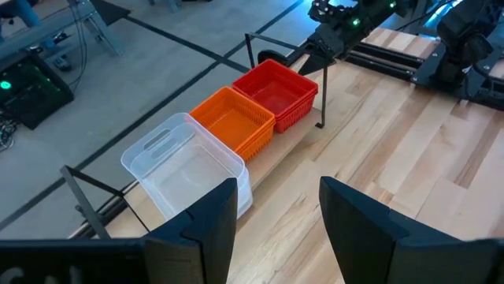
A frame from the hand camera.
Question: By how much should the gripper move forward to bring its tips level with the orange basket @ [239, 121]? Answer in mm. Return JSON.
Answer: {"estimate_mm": 438}

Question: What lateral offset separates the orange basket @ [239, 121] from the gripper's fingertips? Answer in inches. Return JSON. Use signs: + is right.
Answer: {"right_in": -1.8}

